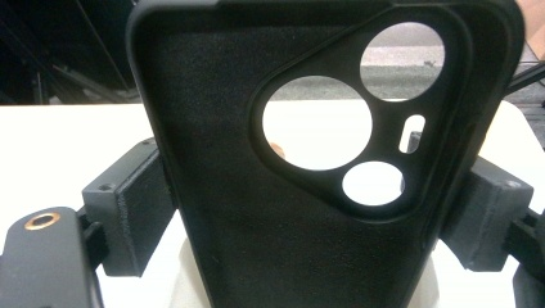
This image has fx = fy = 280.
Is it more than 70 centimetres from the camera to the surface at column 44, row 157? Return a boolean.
false
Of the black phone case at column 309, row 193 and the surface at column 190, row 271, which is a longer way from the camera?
the surface at column 190, row 271
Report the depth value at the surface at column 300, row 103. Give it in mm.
approximately 322 millimetres
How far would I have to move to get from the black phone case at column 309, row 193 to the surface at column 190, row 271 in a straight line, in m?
approximately 0.16 metres
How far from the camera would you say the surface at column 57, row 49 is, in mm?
approximately 1175 millimetres
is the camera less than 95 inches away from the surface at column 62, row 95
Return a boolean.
true
